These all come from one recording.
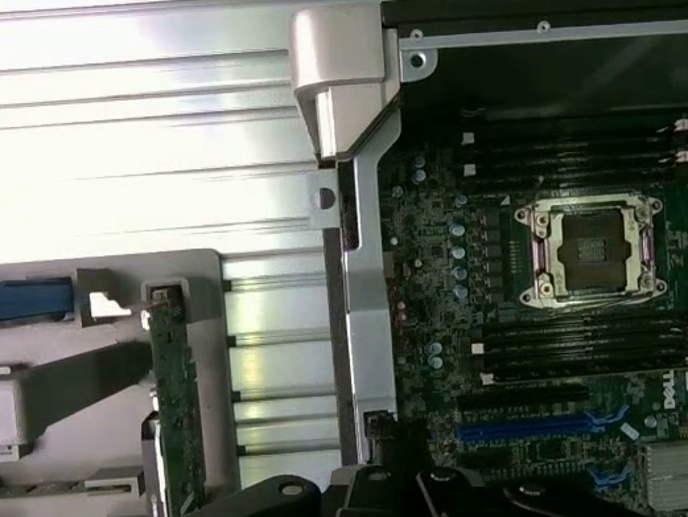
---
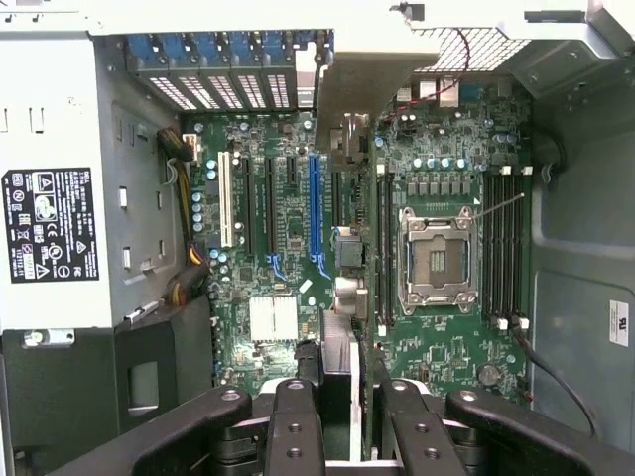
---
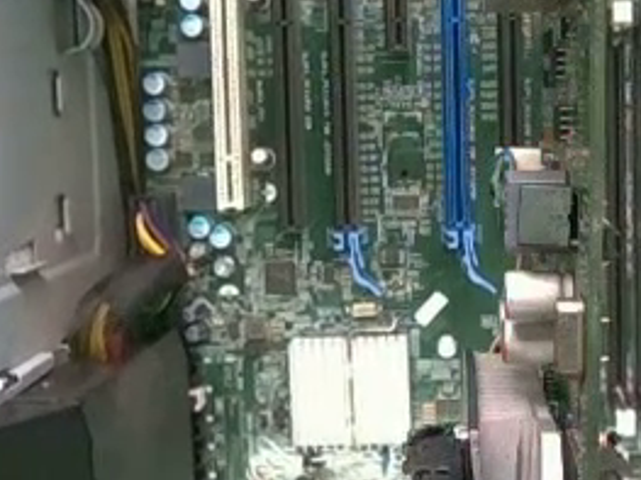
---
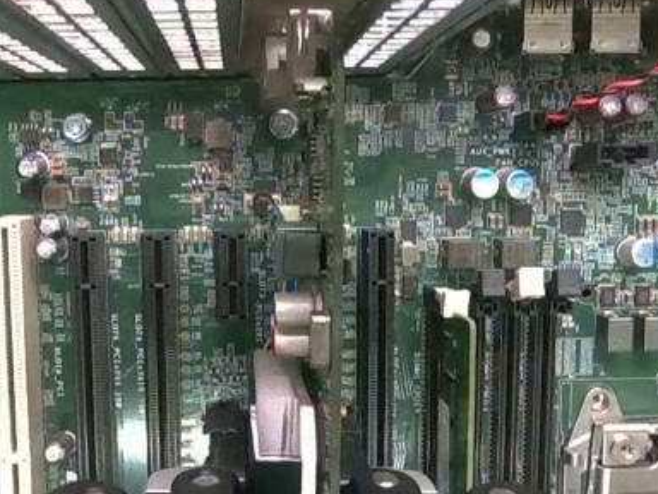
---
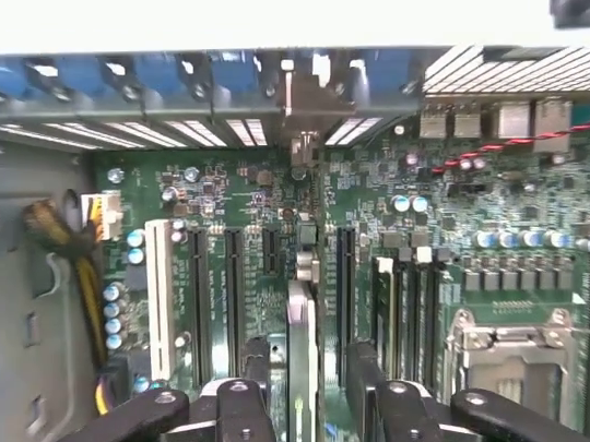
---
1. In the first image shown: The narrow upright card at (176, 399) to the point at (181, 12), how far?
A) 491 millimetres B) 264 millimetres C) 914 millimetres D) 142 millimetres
B
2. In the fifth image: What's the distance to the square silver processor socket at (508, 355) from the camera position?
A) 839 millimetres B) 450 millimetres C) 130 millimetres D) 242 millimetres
D
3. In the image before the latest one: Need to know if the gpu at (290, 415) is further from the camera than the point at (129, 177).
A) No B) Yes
A
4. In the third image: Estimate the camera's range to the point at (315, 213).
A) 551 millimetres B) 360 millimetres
B
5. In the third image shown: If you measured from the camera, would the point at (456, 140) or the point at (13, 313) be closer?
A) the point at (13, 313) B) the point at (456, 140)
A
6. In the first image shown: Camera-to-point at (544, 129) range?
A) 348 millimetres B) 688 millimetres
A
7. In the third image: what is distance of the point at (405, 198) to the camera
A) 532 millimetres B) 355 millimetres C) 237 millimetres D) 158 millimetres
B
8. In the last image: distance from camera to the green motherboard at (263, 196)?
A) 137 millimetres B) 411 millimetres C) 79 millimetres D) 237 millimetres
D
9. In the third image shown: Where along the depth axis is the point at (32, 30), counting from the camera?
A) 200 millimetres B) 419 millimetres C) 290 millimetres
C
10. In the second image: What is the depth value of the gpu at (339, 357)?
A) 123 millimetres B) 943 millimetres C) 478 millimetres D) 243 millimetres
A
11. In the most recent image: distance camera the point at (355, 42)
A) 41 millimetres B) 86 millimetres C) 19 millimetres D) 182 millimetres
B
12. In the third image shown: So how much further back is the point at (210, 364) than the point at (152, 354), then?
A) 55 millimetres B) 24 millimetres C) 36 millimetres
A
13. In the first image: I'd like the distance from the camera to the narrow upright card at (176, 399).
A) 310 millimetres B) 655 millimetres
A
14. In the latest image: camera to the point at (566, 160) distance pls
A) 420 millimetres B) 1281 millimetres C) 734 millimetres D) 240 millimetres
D
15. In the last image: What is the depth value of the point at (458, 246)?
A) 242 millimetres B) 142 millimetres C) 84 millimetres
A
